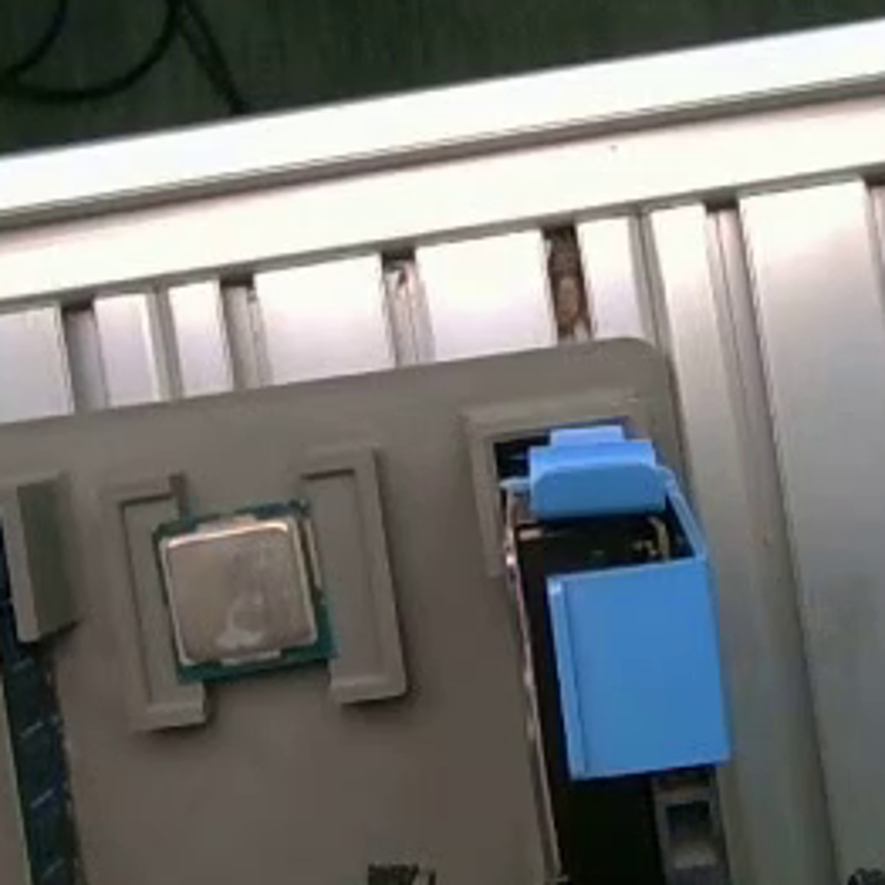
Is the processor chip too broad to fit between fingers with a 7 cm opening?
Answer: Nope
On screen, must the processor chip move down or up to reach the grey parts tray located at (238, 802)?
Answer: Down
